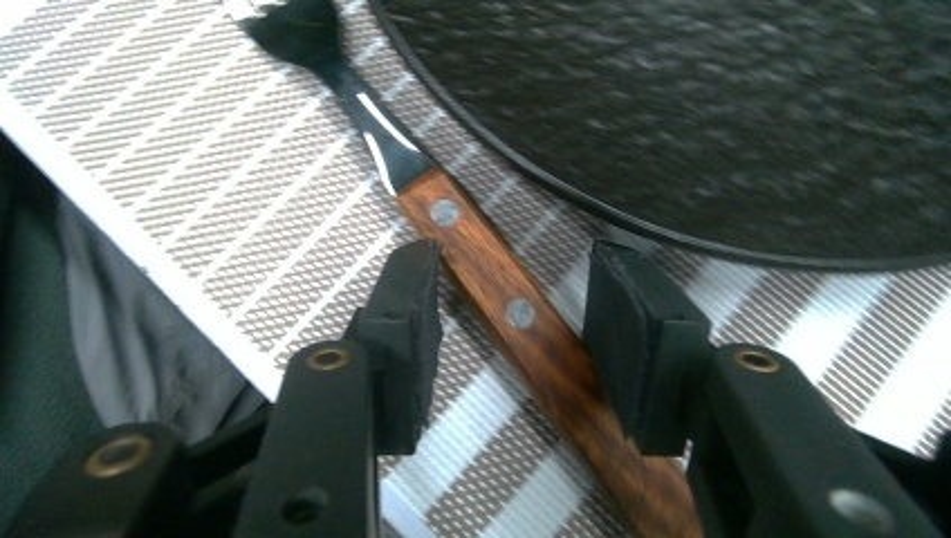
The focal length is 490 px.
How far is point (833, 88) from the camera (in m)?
0.11
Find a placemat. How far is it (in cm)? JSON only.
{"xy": [169, 169], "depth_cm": 12.0}
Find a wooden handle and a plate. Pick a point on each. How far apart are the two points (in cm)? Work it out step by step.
Wooden handle: at (505, 299), depth ≈ 9.1 cm
Plate: at (698, 101), depth ≈ 10.8 cm
Gap in the image plane ≈ 6.1 cm
Depth gap = 10.8 - 9.1 = 1.7 cm
Straight-line distance = √(gap in the image plane² + depth gap²) = √(6.1² + 1.7²) = 6.3 cm
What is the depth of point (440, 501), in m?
0.10
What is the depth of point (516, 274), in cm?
9.3
